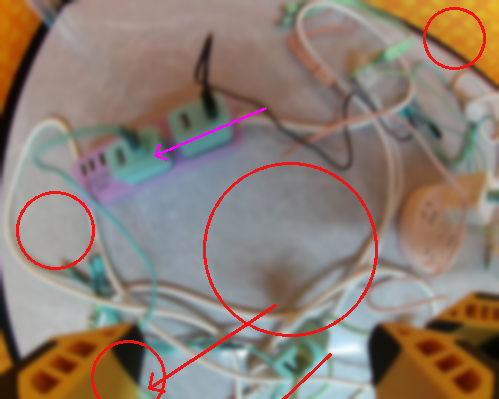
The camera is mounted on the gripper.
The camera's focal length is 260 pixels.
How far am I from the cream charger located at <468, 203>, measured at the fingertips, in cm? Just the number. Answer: 25.1
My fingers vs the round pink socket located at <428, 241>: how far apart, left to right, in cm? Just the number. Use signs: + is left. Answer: -20.0
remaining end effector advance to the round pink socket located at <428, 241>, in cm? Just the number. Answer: 11.6
